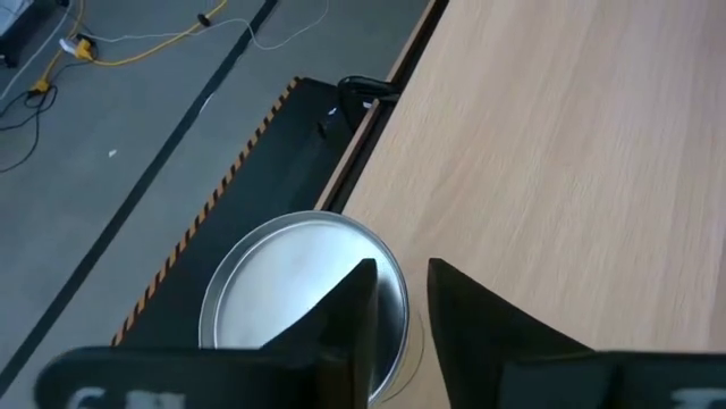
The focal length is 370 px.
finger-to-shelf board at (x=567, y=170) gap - 14.9 centimetres
